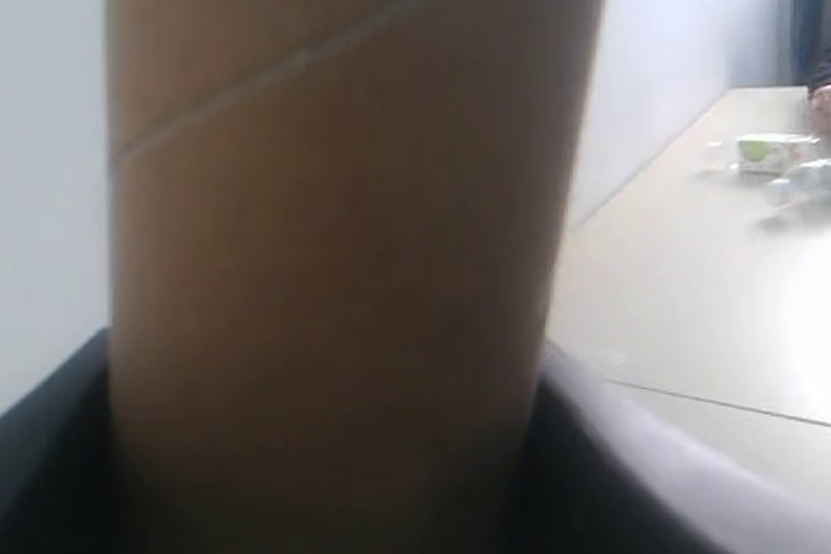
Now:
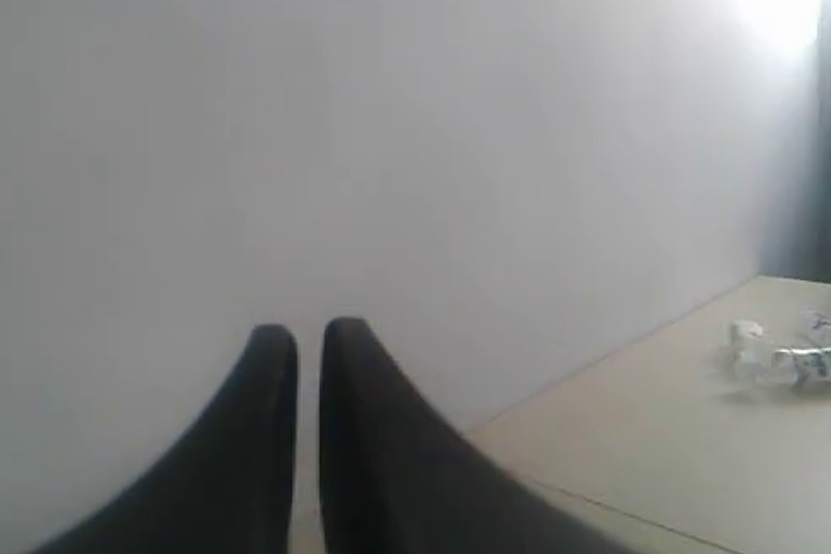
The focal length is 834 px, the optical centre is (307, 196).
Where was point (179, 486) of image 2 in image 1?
on the gripper
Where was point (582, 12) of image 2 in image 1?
out of view
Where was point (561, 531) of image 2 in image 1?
on the gripper
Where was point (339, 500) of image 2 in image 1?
on the gripper
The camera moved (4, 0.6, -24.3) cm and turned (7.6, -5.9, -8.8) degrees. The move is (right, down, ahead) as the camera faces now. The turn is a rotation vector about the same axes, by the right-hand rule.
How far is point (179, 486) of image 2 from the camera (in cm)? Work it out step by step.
Same point in image 1: it moves with the camera, so can't triangulate
Depth by eye ≈ 7.3 cm
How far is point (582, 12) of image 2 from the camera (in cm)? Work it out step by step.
Same point in image 1: out of view, so can't triangulate
Depth by eye ≈ 130.0 cm
